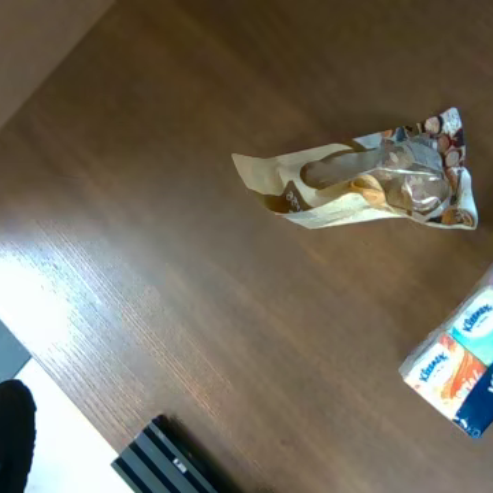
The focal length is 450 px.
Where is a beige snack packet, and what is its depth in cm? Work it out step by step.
Location: (386, 175)
Endpoints: (269, 209), (464, 168)
Size in pixels = sqrt((464 - 269)**2 + (209 - 168)**2) = 199 px
Real size ~ 17.5 cm
Distance from the camera = focal length * real size / size in pixels = 450 * 17.5 / 199 = 39.6 cm
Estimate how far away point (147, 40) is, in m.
0.485
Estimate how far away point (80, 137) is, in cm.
48.5
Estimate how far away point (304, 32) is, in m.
0.462
